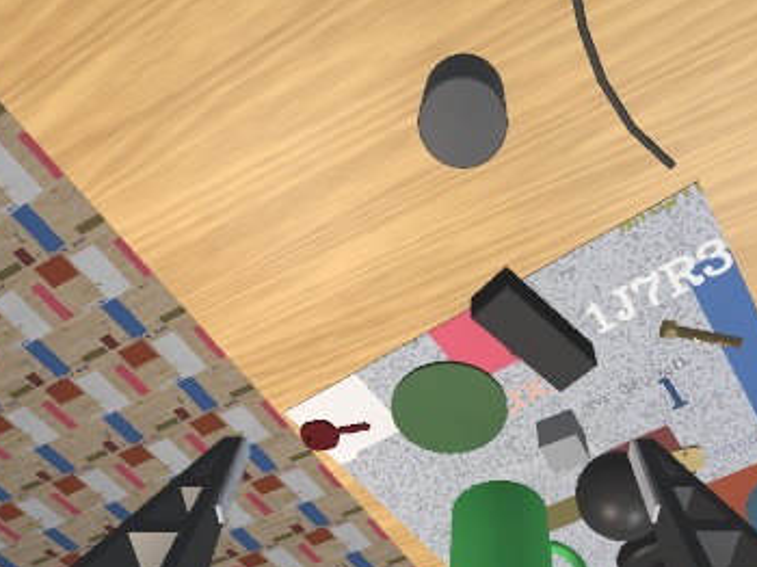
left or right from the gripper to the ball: right
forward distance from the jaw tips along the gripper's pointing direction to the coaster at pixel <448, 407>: 26 cm
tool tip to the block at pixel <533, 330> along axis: 23 cm
